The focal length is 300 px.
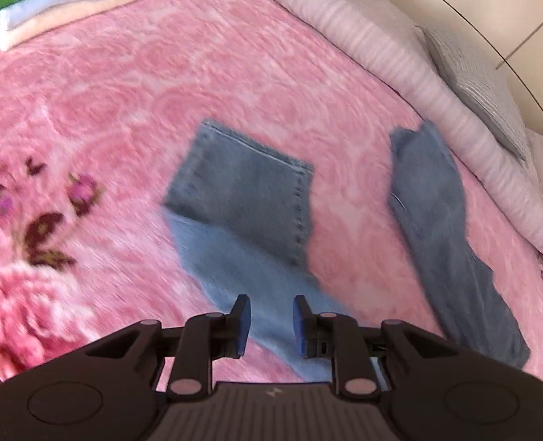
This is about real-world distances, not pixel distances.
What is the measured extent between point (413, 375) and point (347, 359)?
0.063 feet

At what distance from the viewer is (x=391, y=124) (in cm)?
56.3

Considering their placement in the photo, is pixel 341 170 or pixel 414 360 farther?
pixel 341 170

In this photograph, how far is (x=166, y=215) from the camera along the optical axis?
29.4 cm

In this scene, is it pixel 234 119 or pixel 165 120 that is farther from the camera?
pixel 234 119

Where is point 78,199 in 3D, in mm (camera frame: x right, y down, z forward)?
(-195, -24, 256)

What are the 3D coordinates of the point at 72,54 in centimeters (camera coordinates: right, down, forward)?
(-30.2, -25.7, 32.7)

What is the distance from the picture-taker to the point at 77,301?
0.709 feet

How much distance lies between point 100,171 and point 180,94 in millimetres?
169

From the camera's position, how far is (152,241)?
0.904 ft

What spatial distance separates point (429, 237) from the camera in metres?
0.425

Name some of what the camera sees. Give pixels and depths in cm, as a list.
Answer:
- pink blanket [119,107]: 32.7 cm
- lilac bedspread roll [419,94]: 58.6 cm

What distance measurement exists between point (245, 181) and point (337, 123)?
0.230m

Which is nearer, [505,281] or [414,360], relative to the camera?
[414,360]

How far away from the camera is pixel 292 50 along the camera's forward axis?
1.786 ft

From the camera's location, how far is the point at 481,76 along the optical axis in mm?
569

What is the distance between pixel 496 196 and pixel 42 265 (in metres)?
0.912

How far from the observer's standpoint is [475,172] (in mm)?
629
